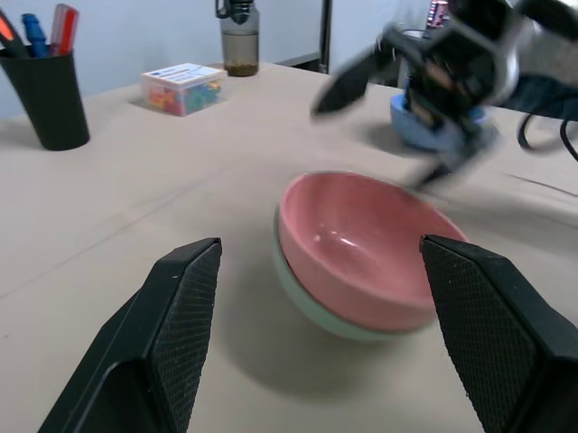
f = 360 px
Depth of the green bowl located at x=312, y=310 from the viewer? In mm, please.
207

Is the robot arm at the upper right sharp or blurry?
Blurry

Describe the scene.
A pink bowl sits inside a pale green one on a light tabletop, between two dark gripper fingers. Another robot gripper, dark and blurred, is at the upper right near a blue bowl. Behind them are a black cup of pens, a clear box of colorful small items and a bottle.

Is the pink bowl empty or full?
Empty

